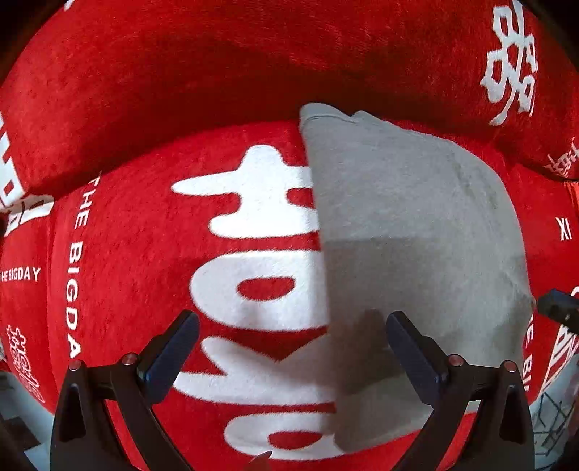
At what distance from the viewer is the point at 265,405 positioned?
0.147 metres

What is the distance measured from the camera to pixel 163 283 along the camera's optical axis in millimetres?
176

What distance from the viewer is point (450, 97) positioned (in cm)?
14.6

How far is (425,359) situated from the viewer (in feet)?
0.221

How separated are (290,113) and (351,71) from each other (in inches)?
3.09

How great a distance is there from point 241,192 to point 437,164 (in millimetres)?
185

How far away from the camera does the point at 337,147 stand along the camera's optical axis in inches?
6.52

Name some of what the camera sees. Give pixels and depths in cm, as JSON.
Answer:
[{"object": "blanket", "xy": [145, 254], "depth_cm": 18.5}]

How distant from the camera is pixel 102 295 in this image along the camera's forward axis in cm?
17.3

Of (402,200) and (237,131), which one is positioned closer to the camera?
(402,200)

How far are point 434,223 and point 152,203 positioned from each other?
0.856 feet

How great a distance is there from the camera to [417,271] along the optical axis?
0.436 ft

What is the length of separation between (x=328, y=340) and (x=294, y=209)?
0.112 meters

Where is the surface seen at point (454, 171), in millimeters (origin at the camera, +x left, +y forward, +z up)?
(-154, 162, 70)

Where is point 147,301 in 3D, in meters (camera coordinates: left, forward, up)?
(0.132, 0.171, -0.051)

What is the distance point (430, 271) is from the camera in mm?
132

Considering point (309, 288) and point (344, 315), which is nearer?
point (344, 315)

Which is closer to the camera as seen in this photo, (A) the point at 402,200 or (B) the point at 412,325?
(B) the point at 412,325
